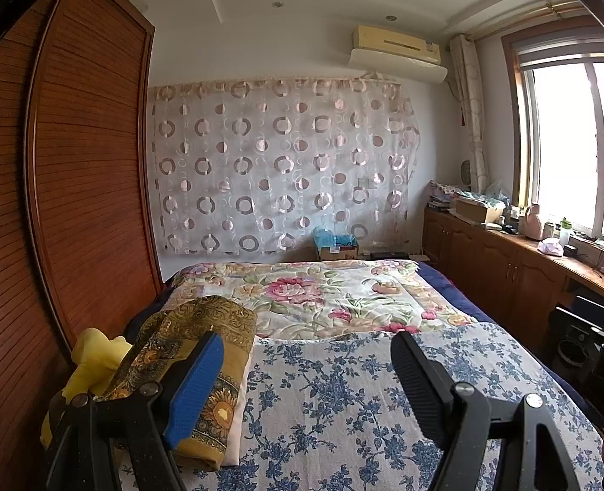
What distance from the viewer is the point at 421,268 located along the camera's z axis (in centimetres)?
148.2

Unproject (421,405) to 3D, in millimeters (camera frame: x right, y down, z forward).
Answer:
(43, 56, 75)

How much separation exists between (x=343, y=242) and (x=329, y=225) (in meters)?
0.204

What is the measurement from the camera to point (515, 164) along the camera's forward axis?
1468 millimetres

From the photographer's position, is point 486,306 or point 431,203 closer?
point 486,306

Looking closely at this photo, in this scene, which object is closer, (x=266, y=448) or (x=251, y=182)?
(x=266, y=448)

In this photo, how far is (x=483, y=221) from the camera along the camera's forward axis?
153.0cm

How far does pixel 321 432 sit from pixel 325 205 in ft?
6.333

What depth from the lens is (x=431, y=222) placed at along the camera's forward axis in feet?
6.942

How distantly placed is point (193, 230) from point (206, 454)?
6.668 ft

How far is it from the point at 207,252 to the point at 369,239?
1.348 m

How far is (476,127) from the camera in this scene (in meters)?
1.698

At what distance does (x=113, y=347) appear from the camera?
0.462 metres

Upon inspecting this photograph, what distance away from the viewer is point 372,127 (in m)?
1.962

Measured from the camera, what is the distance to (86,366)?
1.241 ft

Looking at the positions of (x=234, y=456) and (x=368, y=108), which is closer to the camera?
(x=234, y=456)

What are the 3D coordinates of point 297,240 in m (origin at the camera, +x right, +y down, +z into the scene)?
(-0.033, -0.042, 2.161)

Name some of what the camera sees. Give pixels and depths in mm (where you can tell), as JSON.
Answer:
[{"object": "yellow garment", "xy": [94, 363], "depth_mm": 393}, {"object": "box", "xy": [334, 252], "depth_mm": 1952}, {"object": "slatted wooden wardrobe", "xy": [76, 195]}, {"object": "wooden cabinet counter", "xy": [507, 254], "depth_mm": 1278}, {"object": "blue-flowered sheet", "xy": [334, 411], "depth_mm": 311}, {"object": "rose-patterned quilt", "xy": [326, 289], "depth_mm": 1259}]
